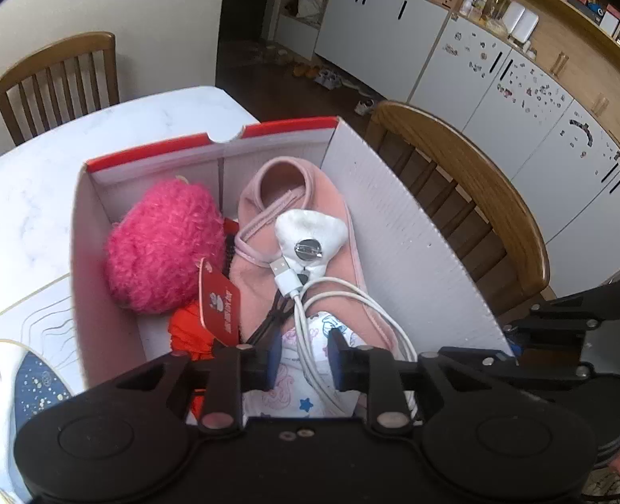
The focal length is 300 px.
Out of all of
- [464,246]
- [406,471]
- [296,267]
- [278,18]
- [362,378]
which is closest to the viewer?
[406,471]

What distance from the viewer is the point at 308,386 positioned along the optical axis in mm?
166

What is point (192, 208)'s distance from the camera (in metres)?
0.167

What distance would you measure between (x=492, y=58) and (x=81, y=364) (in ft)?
5.903

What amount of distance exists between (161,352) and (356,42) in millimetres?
2232

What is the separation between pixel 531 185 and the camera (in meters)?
1.239

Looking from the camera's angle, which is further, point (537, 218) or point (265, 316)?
point (537, 218)

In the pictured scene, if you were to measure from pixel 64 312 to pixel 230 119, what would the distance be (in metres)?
0.316

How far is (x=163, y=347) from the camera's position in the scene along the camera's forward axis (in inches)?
7.82

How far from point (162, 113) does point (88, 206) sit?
0.279 meters

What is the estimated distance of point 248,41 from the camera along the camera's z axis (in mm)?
2342

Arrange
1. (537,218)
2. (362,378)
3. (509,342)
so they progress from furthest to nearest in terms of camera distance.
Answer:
1. (537,218)
2. (509,342)
3. (362,378)

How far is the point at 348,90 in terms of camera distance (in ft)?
6.878

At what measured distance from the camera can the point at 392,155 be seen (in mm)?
566

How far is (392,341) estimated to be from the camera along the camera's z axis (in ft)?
0.620

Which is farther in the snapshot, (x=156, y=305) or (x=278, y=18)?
(x=278, y=18)

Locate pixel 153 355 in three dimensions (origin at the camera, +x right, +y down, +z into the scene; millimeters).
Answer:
(-119, 77, 193)

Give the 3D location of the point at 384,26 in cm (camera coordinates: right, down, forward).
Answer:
(48.0, -147.1, 147.4)

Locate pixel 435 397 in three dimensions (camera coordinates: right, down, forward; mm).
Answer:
(35, 41, 71)

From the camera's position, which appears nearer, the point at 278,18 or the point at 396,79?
the point at 396,79

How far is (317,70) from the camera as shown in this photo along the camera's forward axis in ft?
6.933

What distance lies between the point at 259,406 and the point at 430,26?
1922 millimetres

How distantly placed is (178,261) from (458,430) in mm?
157
